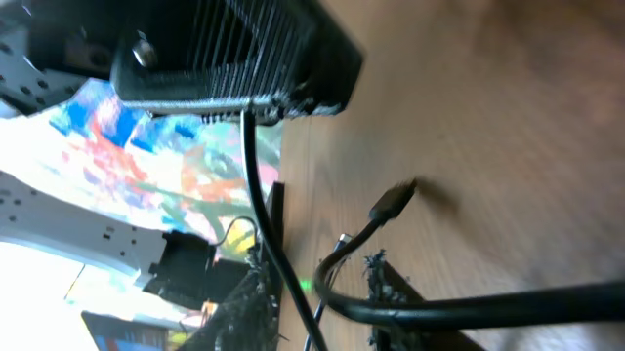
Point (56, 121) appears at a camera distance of 100.5cm.
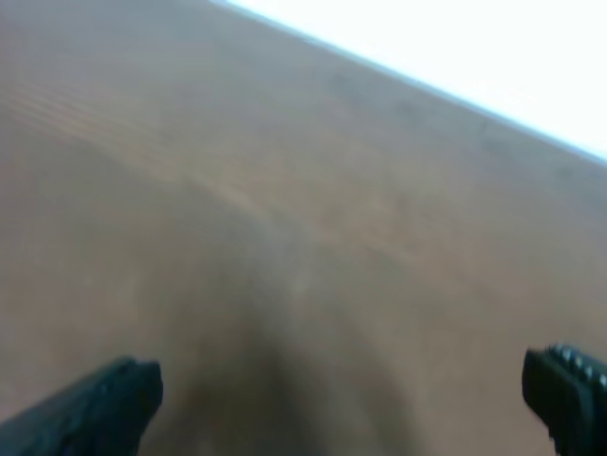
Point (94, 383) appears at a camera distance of 8.0cm.
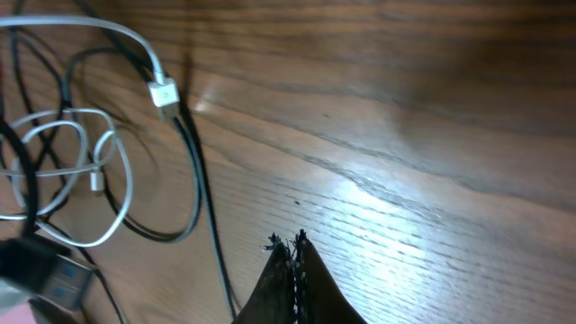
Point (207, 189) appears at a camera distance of 20.3cm.
